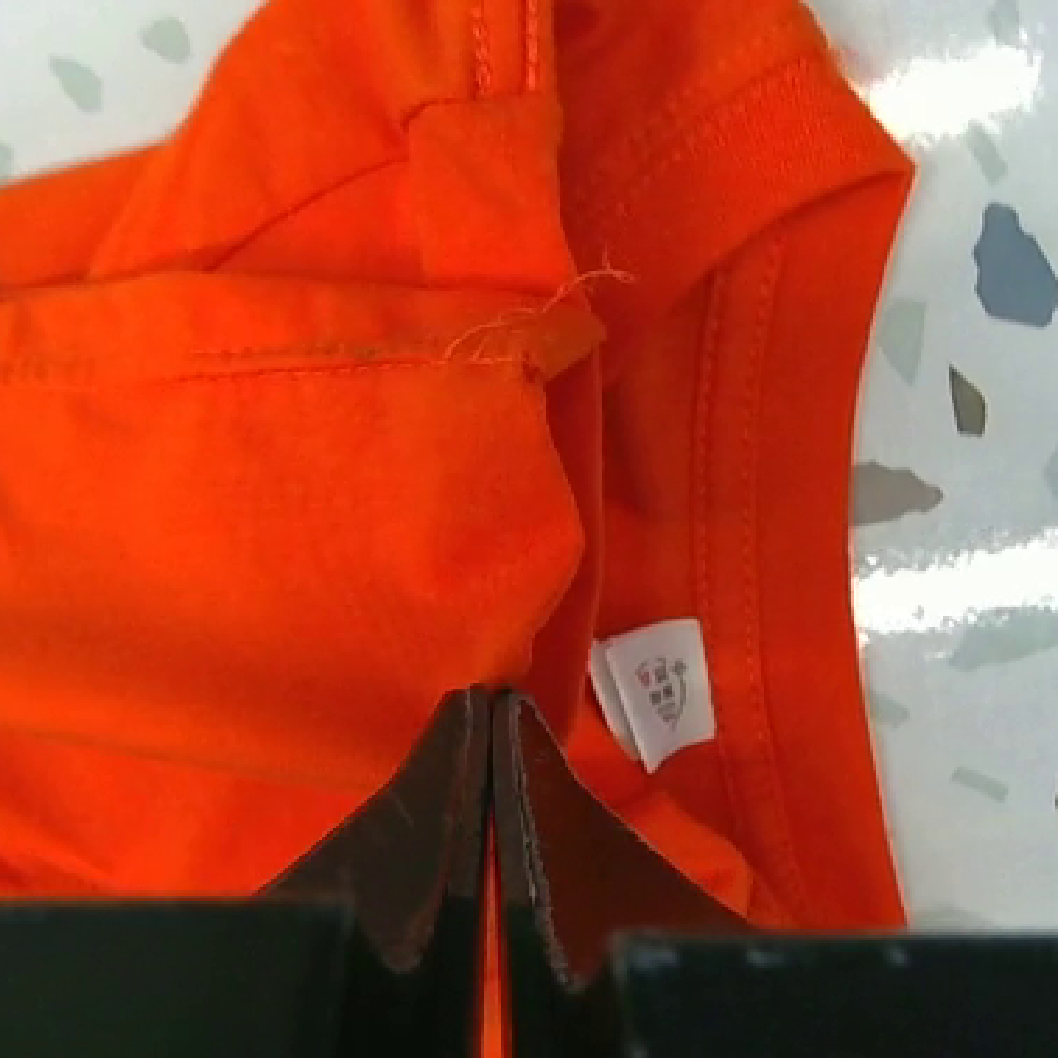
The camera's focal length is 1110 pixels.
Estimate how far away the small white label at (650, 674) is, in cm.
21.9
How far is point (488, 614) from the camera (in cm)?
18.0
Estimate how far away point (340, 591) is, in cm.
19.1
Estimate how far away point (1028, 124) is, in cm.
18.0
